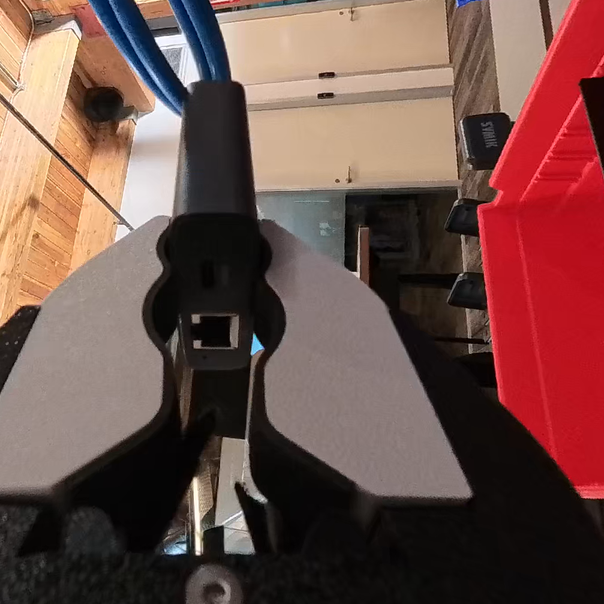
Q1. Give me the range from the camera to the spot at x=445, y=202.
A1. 4359 mm

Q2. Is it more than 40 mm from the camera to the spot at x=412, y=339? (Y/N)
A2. Y

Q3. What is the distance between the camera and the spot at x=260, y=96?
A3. 4623 mm

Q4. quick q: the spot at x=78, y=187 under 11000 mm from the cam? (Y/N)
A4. Y

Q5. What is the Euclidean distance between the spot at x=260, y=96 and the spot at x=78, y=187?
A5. 2002 mm

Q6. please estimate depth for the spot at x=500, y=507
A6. 70 mm

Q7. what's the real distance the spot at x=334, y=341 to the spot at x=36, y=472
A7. 53 mm

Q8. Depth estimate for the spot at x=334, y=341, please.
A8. 91 mm

